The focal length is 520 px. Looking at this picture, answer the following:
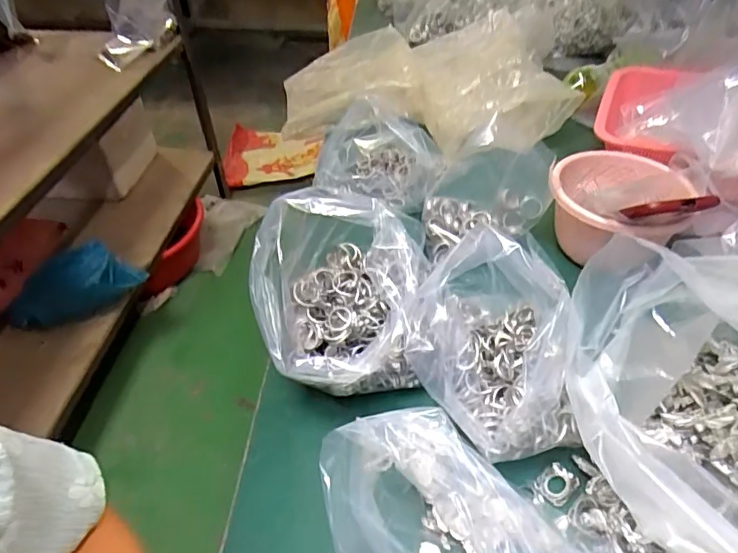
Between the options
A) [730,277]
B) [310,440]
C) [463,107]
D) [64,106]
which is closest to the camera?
[730,277]

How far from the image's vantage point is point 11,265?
1.248 meters

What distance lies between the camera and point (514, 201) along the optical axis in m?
0.583

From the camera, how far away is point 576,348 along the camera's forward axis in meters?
0.367

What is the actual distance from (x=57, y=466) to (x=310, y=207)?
232 millimetres

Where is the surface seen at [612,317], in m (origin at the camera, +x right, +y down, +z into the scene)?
(0.173, 0.029, 0.367)

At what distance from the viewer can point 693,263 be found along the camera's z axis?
0.341 metres

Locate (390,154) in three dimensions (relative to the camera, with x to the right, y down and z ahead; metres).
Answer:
(0.029, -0.164, 0.699)

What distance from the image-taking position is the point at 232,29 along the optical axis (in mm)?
2449

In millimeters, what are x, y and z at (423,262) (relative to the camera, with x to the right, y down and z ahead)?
(46, -11, 436)

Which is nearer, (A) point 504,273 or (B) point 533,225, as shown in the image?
(A) point 504,273

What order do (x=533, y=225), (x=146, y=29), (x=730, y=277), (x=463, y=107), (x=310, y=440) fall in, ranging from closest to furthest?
(x=730, y=277) < (x=310, y=440) < (x=533, y=225) < (x=463, y=107) < (x=146, y=29)

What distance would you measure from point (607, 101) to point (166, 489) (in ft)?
4.059

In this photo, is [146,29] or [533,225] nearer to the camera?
[533,225]

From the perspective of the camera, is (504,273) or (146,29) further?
(146,29)

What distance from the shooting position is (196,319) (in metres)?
1.485

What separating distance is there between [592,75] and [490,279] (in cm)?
55.5

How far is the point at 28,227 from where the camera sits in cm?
119.8

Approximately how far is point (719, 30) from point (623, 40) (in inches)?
5.96

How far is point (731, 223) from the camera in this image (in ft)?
1.714

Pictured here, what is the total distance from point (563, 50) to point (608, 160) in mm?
469

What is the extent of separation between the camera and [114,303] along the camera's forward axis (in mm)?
1239

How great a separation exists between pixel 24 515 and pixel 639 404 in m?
0.379
